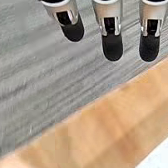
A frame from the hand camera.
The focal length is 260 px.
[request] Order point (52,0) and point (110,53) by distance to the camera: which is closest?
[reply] Point (52,0).
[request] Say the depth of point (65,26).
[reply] About 178 mm.
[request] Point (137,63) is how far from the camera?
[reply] About 720 mm.
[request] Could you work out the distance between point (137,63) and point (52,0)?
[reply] About 597 mm.
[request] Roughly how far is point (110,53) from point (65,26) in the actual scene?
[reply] About 36 mm.
